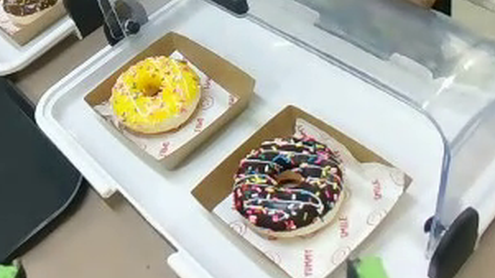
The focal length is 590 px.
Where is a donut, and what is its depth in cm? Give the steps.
Position in the image: (288, 185)
Opposite edges: (234, 185), (342, 185)
Span in the image = 342 - 234 = 108 px
True span ≈ 9.0 cm
Depth = focal length × true span / span in the image = 590 × 9.0 / 108 = 49.2 cm
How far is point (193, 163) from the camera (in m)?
0.567
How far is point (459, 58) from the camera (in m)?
0.342
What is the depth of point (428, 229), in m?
0.404
